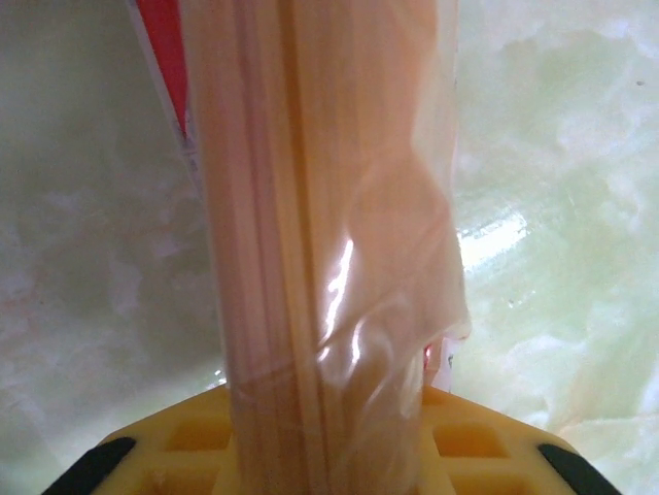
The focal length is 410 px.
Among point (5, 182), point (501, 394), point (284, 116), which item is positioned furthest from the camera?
point (501, 394)

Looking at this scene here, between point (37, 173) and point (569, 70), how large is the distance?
130 mm

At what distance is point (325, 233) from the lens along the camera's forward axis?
0.061m

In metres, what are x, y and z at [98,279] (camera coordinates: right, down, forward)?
(-0.056, 0.008, 0.098)

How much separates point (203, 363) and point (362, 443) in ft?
0.196

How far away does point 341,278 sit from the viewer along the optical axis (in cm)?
6.2

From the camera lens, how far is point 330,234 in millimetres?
61

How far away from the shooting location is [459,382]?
121mm

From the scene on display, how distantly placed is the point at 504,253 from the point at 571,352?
0.140 ft

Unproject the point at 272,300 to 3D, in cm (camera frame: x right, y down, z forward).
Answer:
(-0.9, 0.8, 6.0)

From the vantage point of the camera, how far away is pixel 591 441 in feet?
0.445

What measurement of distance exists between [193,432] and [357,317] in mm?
37

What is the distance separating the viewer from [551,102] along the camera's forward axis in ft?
0.337

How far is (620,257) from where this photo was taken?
0.387 feet

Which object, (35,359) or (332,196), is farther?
(35,359)

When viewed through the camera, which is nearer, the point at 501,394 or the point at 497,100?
the point at 497,100

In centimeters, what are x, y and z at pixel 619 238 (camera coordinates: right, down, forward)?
(8.4, -0.2, 11.6)

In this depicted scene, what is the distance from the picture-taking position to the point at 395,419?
64 millimetres

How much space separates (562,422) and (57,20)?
6.91 inches

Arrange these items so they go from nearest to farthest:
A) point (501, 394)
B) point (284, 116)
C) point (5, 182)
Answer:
1. point (284, 116)
2. point (5, 182)
3. point (501, 394)

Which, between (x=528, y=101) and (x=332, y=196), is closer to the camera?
(x=332, y=196)

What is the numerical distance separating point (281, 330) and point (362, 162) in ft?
0.094

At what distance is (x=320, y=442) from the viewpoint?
6.1 cm
